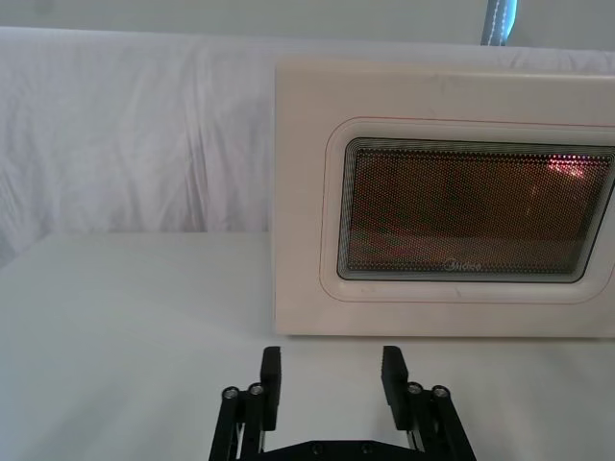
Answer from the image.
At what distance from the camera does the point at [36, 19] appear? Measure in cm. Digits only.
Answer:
74
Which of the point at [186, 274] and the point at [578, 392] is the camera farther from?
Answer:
point at [186, 274]
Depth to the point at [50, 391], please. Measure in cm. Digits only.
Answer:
31
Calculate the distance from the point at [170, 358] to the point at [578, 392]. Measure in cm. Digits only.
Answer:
36
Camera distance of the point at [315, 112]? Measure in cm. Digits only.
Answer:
28
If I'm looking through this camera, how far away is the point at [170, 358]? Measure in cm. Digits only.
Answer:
35
